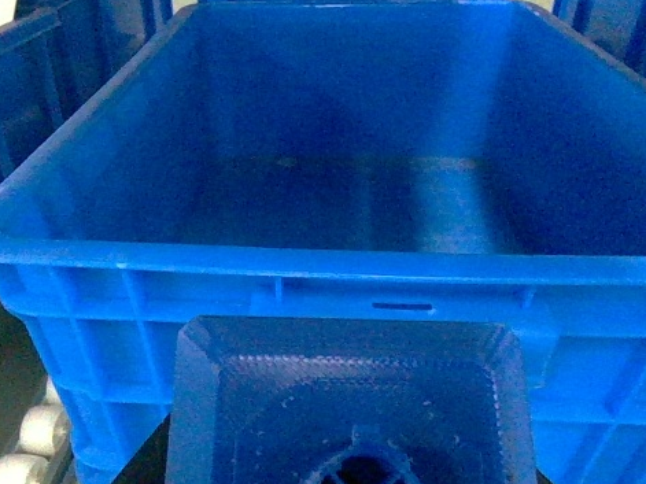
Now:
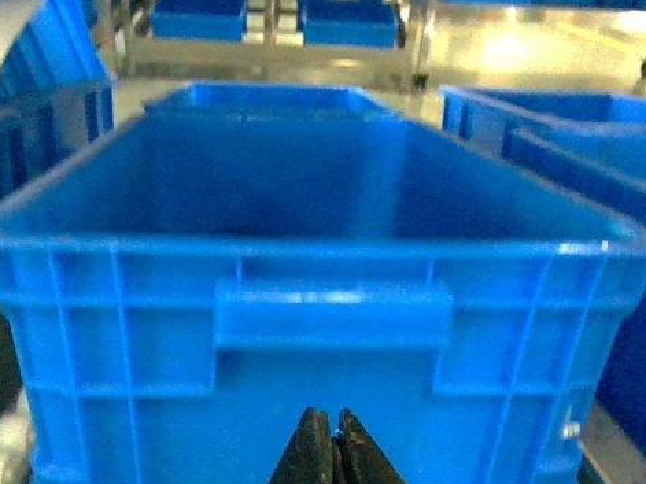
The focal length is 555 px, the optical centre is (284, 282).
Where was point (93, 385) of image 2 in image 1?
[121, 390]
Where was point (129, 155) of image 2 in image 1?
[176, 64]
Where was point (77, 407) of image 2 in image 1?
[106, 410]
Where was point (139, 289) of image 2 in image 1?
[161, 303]
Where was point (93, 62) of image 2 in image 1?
out of view
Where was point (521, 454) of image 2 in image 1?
[617, 475]
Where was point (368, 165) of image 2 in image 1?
[459, 60]
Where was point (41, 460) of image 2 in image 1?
[79, 445]
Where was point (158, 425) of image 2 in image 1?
hidden
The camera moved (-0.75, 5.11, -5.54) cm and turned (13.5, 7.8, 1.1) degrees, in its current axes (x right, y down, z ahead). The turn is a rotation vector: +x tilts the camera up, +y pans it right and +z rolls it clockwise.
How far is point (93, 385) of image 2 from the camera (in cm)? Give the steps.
In image 1: (121, 390)
Lens distortion: small
Corrected for the turn = (121, 390) rotated by (-13.5, -7.8, -1.1) degrees = (21, 550)
Parallax in y = 550 - 385 = 165 px
Pixels from centre = 550 - 282 = 268 px
Depth = (focal length · move down - pixels from centre · move ahead) / parallax = (555 · 5.11 - 268 · (-5.54)) / 165 = (2836.05 - (-1484.72)) / 165 = 4320.77 / 165 = 26.2 cm
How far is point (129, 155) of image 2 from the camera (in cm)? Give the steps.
In image 1: (176, 64)
Lens distortion: small
Corrected for the turn = (176, 64) rotated by (-13.5, -7.8, -1.1) degrees = (101, 202)
Parallax in y = 202 - 155 = 47 px
Pixels from centre = 202 - 282 = -80 px
Depth = (focal length · move down - pixels from centre · move ahead) / parallax = (555 · 5.11 - (-80) · (-5.54)) / 47 = (2836.05 - 443.2) / 47 = 2392.85 / 47 = 50.9 cm
